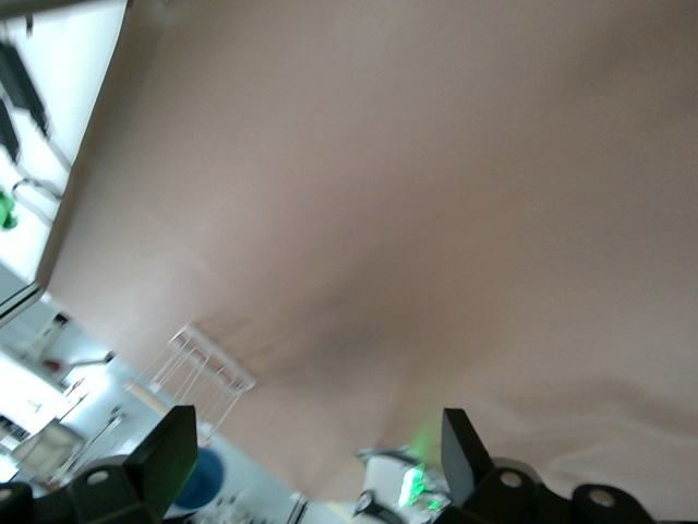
Does the camera see the rack near 202,377 at a greater distance than pixel 263,230?
=> yes
closer one? pixel 408,239 / pixel 668,75
Use a full sentence.
=> Depth-wise, of pixel 408,239 and pixel 668,75, the nearer is pixel 668,75.
What is the depth value of pixel 152,284? In mm, please. Use a full sentence.
=> The z-distance from the camera to pixel 152,284 is 984 mm.
